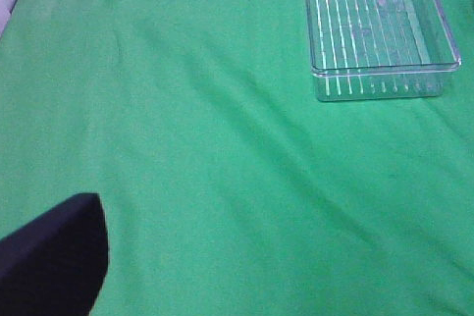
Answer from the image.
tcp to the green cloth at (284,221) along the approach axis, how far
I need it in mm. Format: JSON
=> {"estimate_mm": 222}
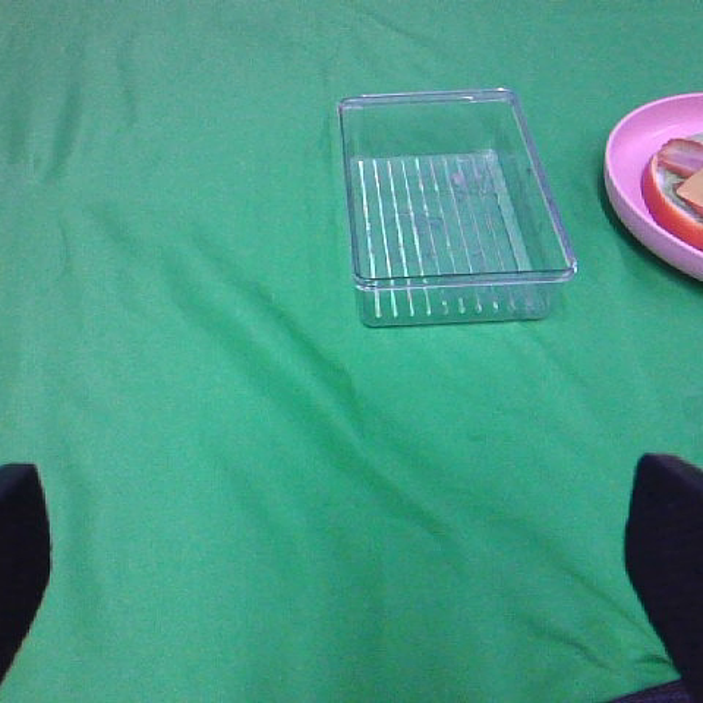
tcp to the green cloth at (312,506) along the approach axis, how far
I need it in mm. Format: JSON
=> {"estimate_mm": 222}
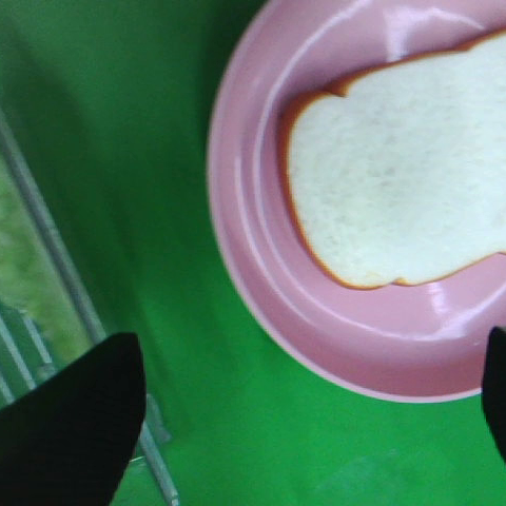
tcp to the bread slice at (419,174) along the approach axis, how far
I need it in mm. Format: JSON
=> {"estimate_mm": 119}
